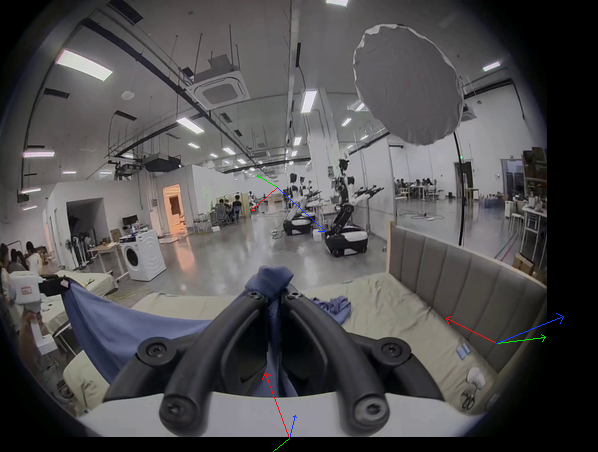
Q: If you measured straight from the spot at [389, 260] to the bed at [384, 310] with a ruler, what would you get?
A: In the real scene, the spot at [389, 260] and the bed at [384, 310] are separated by 0.44 m, point to point.
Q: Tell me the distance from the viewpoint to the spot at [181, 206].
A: The distance from the camera to the spot at [181, 206] is 6.95 m.
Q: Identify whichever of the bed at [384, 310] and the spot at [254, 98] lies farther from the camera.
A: Of the pair the bed at [384, 310] and the spot at [254, 98], the one farther out is the spot at [254, 98].
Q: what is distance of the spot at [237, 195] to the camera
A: The distance between the lens and the spot at [237, 195] is 7.37 m.
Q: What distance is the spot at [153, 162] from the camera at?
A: The spot at [153, 162] lies at roughly 5.28 m from the camera.
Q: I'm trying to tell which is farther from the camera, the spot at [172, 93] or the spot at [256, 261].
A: Between the spot at [172, 93] and the spot at [256, 261], the greater distance from the camera belongs to the spot at [172, 93].
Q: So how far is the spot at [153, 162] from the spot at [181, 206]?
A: The spot at [153, 162] and the spot at [181, 206] sit about 2.50 m from each other.
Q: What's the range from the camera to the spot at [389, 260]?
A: The z-distance from the camera to the spot at [389, 260] is 0.95 m.
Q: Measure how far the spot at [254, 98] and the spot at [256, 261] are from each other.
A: A straight line from the spot at [254, 98] to the spot at [256, 261] would be 6.37 m long.
